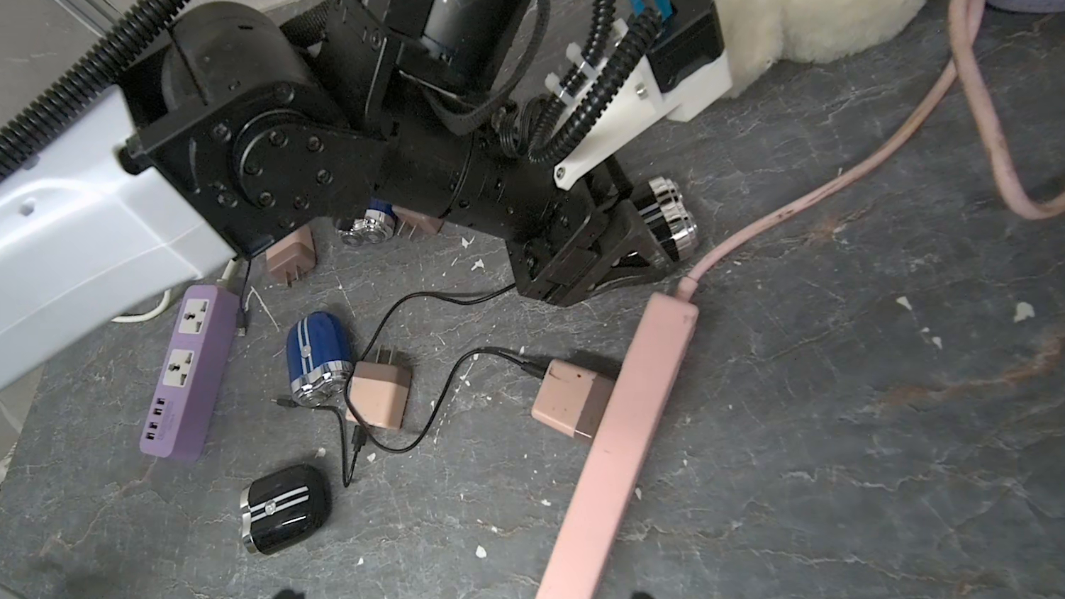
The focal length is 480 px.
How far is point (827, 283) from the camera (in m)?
0.289
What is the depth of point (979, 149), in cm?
27.8
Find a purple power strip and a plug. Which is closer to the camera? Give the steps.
Purple power strip: at (203, 334), depth: about 45.4 cm
Plug: at (576, 390), depth: about 30.3 cm
Comparison: 30.3 < 45.4
Answer: plug
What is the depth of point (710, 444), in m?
0.291
